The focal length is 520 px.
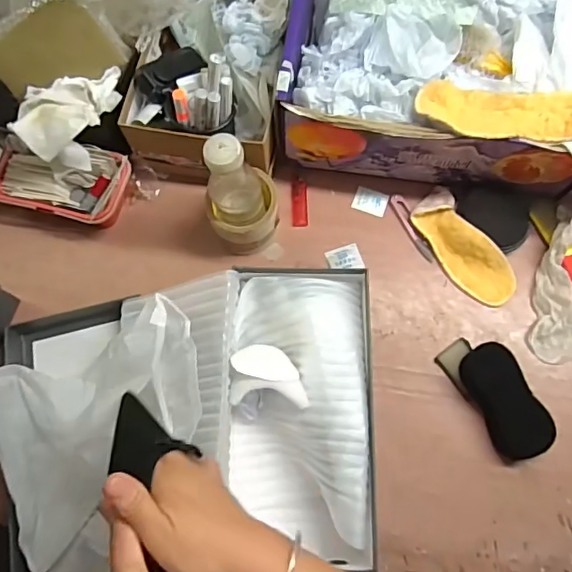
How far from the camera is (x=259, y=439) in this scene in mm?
604

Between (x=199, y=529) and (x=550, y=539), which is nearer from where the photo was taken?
(x=199, y=529)

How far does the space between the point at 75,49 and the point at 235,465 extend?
52.9 centimetres

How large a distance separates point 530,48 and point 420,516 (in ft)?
1.816

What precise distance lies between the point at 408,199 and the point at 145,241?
0.368 m

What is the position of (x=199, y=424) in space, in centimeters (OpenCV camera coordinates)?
(-8.2, 13.0, 52.2)

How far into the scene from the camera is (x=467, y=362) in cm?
62.8

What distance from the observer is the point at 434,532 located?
0.594 meters

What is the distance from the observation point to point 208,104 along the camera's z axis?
1.922 ft

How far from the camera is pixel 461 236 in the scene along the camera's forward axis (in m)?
0.656

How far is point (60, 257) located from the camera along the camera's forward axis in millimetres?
711

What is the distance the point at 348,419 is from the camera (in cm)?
54.8

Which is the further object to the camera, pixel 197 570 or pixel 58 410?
pixel 58 410

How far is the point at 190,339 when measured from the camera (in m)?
0.544

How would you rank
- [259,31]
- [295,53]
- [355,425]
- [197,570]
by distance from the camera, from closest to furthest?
1. [197,570]
2. [355,425]
3. [295,53]
4. [259,31]

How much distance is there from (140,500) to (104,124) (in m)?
0.431

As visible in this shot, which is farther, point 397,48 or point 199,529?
point 397,48

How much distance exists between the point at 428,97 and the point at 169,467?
18.28 inches

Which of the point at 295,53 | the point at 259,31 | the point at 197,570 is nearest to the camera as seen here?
the point at 197,570

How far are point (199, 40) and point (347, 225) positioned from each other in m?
0.322

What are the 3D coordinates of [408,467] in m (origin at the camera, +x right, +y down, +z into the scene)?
(0.140, 0.203, 0.613)

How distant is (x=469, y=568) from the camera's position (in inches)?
22.99

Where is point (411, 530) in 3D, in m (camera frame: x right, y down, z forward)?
(0.138, 0.261, 0.596)
